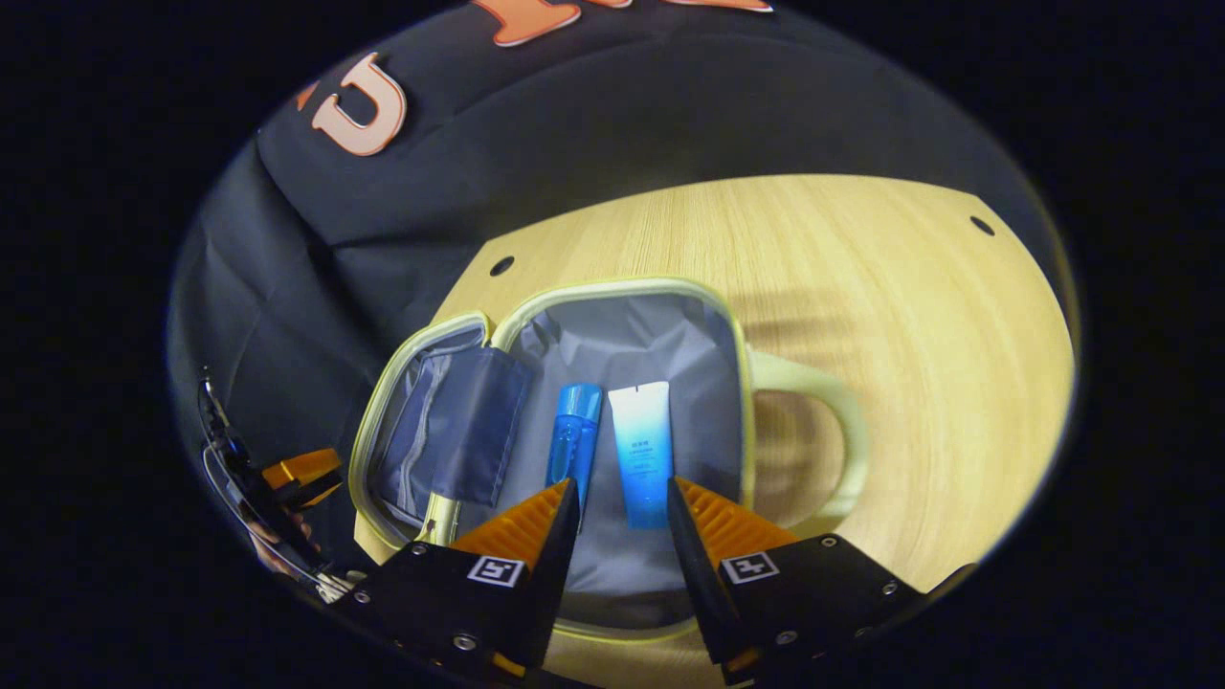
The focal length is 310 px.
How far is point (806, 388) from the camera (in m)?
0.162
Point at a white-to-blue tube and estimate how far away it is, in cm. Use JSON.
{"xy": [641, 450], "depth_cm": 20.0}
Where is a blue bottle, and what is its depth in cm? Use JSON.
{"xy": [572, 445], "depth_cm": 21.7}
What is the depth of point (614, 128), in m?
0.303
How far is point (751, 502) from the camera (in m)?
0.121
